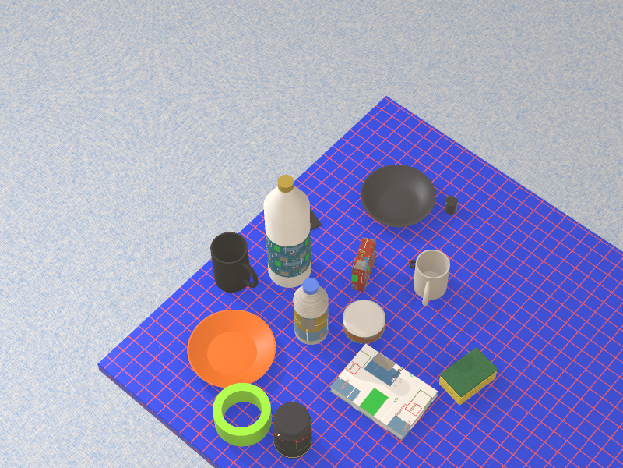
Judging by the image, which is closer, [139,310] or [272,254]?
[272,254]

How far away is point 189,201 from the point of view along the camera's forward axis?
3.761 m

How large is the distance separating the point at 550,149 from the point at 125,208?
1252 mm

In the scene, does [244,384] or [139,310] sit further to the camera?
[139,310]

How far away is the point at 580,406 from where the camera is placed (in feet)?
8.229

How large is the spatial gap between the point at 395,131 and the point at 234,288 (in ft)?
1.745

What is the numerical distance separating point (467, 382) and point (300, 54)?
180.6cm

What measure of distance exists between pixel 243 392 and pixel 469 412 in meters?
0.435

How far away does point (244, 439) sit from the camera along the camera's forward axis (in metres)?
2.445

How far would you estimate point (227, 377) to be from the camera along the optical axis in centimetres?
254.3

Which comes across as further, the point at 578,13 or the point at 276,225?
the point at 578,13

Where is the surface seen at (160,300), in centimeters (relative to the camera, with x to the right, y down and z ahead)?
(-41.5, 18.2, 358.2)

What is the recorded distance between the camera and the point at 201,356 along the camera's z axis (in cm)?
256.6

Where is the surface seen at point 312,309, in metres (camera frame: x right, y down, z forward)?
(0.002, 0.143, 2.481)

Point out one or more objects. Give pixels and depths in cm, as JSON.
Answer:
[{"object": "sponge", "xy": [467, 376], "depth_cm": 250.1}, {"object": "jar", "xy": [292, 430], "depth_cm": 237.2}]

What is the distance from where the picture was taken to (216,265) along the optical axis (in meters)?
2.589

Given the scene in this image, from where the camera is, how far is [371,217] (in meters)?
2.711

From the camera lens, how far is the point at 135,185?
3.795m
